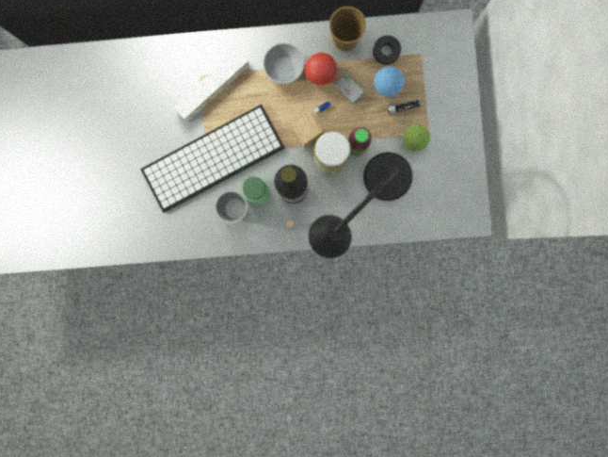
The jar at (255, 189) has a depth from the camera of 134 cm.
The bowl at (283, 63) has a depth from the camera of 145 cm.
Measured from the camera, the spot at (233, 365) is 234 cm away.
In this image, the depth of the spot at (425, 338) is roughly 233 cm.
